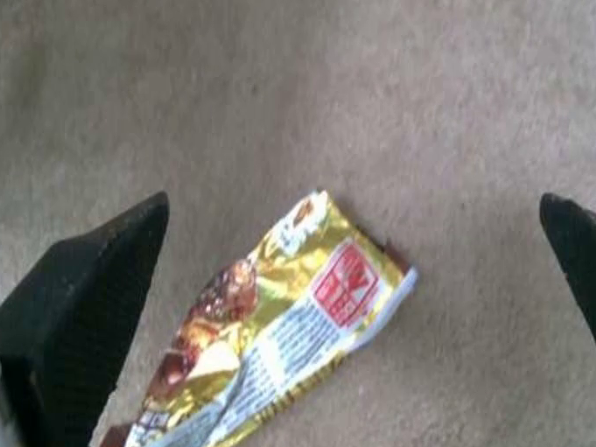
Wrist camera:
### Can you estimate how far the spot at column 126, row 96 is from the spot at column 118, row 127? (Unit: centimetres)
2.0 centimetres

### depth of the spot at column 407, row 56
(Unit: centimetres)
30.8 centimetres

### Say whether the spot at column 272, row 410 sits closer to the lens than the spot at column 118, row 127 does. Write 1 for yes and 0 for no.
1

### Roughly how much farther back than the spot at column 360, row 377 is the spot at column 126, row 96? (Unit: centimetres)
5.2 centimetres

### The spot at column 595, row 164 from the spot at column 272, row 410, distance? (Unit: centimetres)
24.5 centimetres

